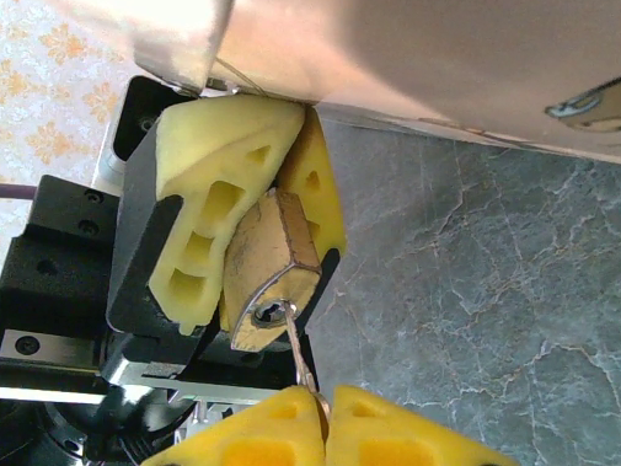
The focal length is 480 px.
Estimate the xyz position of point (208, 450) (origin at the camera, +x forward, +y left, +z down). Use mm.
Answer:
(68, 14, 31)

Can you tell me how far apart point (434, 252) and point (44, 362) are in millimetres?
128

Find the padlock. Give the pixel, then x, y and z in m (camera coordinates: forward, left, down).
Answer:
(272, 269), at (0.101, 0.008, 0.008)

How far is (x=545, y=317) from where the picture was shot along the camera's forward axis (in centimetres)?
12.4

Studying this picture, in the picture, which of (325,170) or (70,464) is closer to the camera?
(325,170)

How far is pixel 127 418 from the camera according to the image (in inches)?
6.46

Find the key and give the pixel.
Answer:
(301, 359)

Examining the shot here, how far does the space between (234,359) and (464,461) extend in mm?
92

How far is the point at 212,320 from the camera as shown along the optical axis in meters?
0.14

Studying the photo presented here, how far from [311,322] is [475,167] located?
0.492 ft

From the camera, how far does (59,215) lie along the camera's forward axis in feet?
0.51

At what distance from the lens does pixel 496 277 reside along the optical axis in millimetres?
143

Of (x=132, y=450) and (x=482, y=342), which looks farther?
(x=132, y=450)

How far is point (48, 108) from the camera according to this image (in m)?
0.67

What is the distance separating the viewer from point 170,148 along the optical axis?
120mm

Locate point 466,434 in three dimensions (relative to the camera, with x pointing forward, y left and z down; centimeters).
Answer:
(14.8, -4.9, 6.3)

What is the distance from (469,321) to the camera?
0.498 ft

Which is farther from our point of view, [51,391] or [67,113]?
[67,113]

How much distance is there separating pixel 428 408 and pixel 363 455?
0.11 meters
